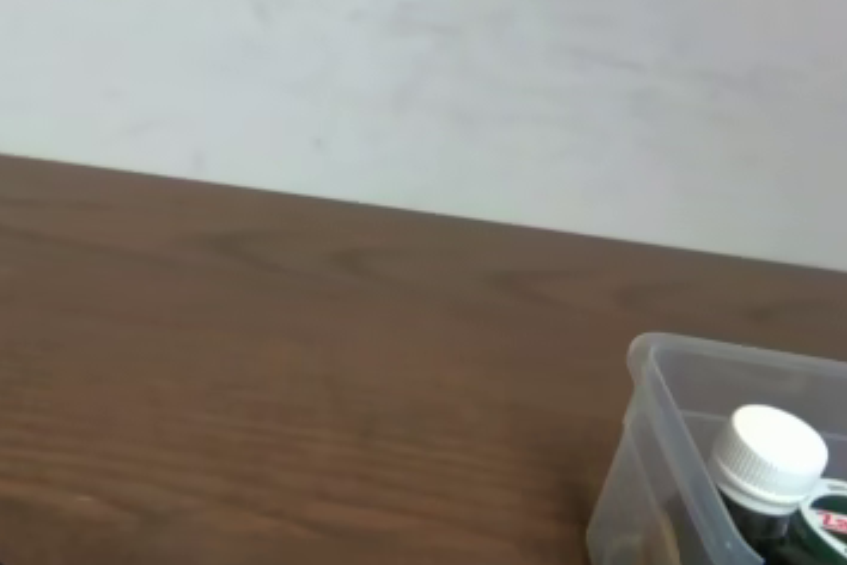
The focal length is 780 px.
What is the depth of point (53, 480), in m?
0.326
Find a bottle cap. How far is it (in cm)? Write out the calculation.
Position in the image: (771, 448)
Opposite edges: (739, 504), (794, 417)
Apparent size = sqrt((794 - 739)^2 + (504 - 417)^2) = 103 px
Real size ≈ 3.3 cm
Depth = focal length * real size / apparent size = 780 * 3.3 / 103 = 25.0 cm
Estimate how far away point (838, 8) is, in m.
0.560
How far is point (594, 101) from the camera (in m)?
0.588
